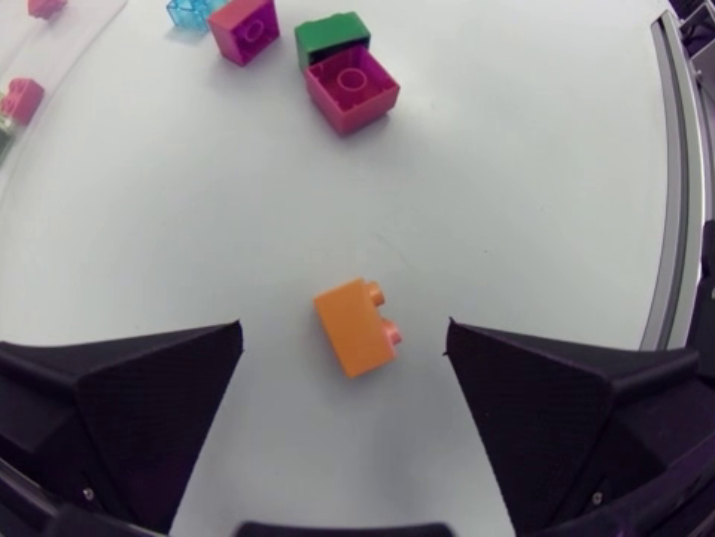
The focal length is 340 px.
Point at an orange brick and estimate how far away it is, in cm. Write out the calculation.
Location: (358, 327)
Endpoints: (341, 286), (377, 368)
Size in the image = √((377 - 341)² + (368 - 286)²) = 90 px
True size ≈ 3.2 cm
Distance from the camera = focal length · true size / size in the image = 340 · 3.2 / 90 = 12.1 cm
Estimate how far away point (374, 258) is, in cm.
15.0
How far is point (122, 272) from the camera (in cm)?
14.5
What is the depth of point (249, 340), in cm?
14.3
